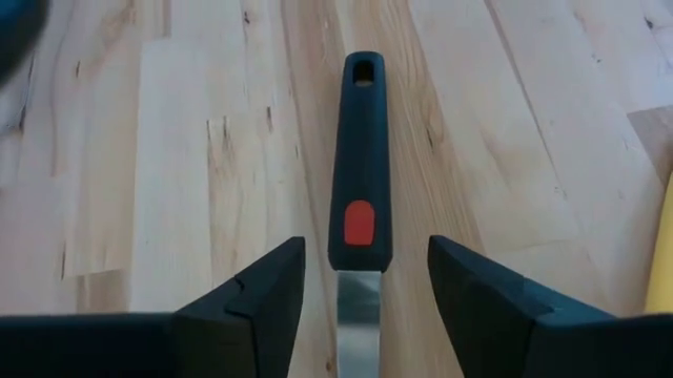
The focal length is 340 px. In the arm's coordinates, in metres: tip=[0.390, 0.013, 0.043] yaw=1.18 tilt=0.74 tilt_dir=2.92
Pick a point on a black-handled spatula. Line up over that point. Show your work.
Black-handled spatula: pixel (358, 180)
Going straight down, the gripper lands at: (375, 265)
Gap right in the image ~ -0.006 m
Gap up in the image ~ 0.036 m
Image right, in the arm's axes = (cos(yaw), sin(yaw)) = (cos(1.18), sin(1.18)) = (0.381, 0.925)
Image up, in the arm's axes = (-sin(yaw), cos(yaw)) = (-0.925, 0.381)
Move = gap right * image right + gap up * image up = -0.006 * (0.381, 0.925) + 0.036 * (-0.925, 0.381) = (-0.036, 0.008) m
New position = tip + move = (0.390, 0.013) + (-0.036, 0.008) = (0.354, 0.021) m
Distance to move = sqrt((-0.036)**2 + 0.008**2) = 0.037 m
Already lined up (within 0.02 m)? 0.037 >= 0.02, so no
